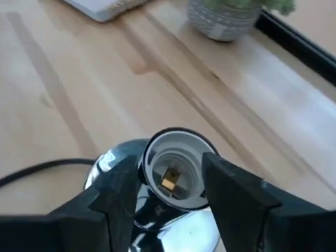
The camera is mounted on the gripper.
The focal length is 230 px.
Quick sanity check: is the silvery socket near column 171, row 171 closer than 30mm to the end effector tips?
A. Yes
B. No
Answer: A. Yes
